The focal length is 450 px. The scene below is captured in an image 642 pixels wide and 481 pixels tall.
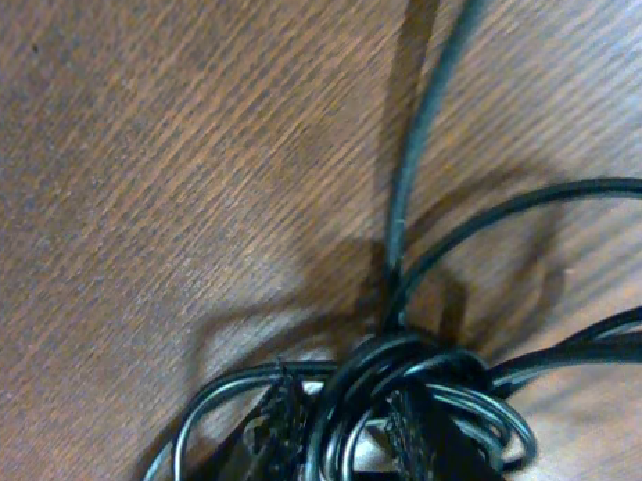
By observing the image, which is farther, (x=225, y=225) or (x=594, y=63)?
(x=225, y=225)

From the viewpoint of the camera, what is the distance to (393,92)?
0.276 ft

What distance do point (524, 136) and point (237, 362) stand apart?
8.5 cm

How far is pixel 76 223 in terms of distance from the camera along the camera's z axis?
0.105 metres

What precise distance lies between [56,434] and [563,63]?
16.0cm

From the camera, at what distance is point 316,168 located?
0.303ft

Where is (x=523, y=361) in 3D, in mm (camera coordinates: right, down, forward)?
(45, 27, 97)

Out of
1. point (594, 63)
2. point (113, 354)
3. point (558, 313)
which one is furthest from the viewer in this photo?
point (113, 354)

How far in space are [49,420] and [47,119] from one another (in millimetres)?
87

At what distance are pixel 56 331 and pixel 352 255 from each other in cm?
7.9

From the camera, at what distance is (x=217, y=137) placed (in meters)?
0.093

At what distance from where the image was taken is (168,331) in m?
0.115

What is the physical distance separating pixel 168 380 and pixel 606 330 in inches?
4.27

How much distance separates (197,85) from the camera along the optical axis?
89 mm

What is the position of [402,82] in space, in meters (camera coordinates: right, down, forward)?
(0.015, -0.030, 0.083)

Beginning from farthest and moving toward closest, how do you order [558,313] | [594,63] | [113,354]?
1. [113,354]
2. [558,313]
3. [594,63]

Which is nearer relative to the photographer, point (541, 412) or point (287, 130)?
point (287, 130)

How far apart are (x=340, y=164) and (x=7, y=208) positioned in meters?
0.076

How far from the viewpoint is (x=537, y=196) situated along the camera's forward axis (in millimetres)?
87

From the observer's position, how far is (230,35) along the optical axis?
84 millimetres

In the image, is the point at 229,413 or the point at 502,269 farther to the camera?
the point at 229,413

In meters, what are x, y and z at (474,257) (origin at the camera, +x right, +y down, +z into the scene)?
(0.034, 0.004, 0.096)

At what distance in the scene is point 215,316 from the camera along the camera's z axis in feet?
0.365
